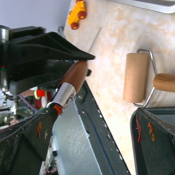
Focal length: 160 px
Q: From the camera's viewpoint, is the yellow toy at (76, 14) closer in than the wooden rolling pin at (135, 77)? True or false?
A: False
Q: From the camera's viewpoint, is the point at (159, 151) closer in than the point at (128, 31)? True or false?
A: True
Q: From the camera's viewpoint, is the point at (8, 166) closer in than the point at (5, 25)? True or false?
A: True
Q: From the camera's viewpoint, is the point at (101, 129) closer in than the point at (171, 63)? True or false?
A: False
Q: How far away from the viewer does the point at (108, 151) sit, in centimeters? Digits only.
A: 43.5
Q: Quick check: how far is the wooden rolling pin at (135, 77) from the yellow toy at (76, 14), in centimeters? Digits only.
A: 34.5
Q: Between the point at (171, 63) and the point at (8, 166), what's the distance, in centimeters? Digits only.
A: 26.9
